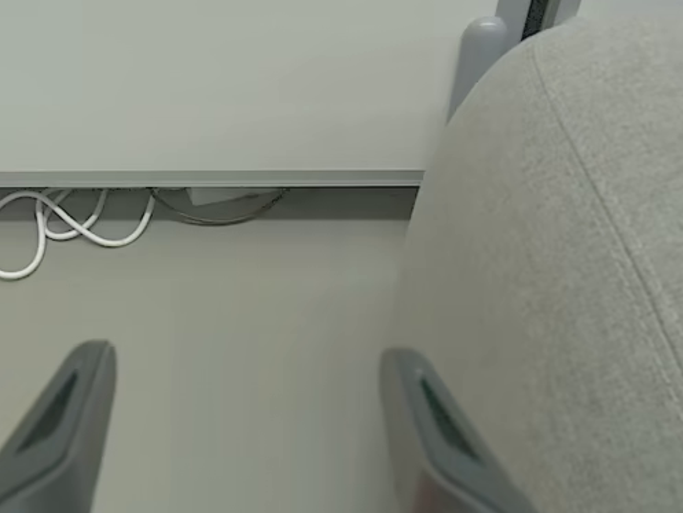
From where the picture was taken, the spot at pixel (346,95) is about 67 cm away.
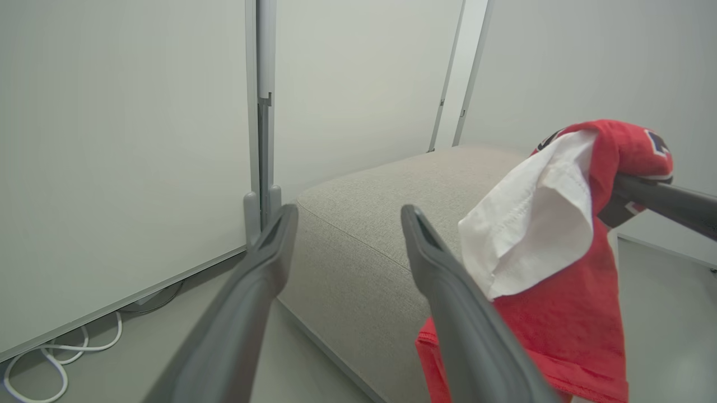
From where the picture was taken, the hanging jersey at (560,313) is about 17 cm away.
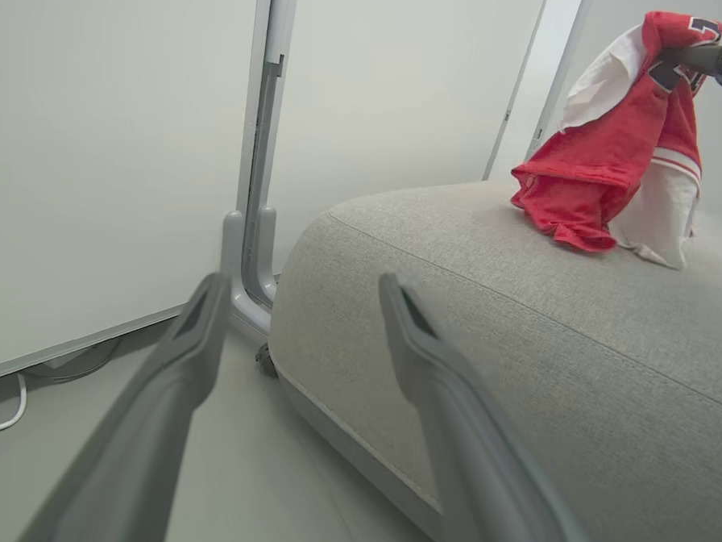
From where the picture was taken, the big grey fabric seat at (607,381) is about 29 cm away.
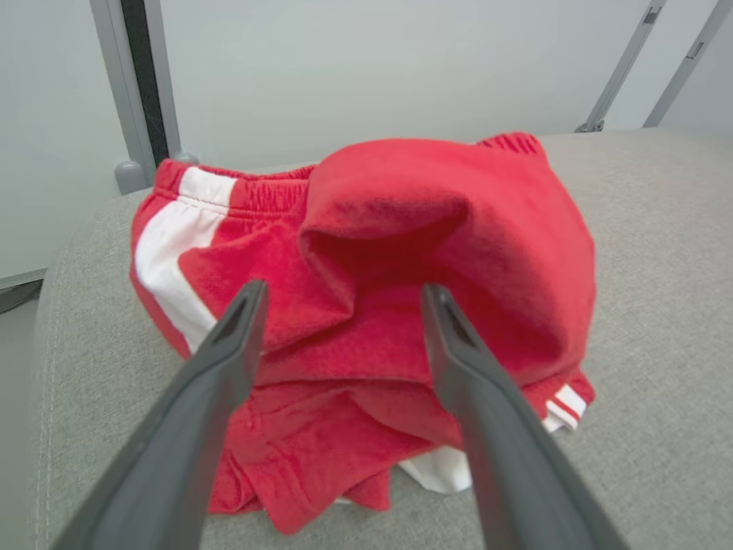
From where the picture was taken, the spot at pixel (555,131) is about 100 cm away.
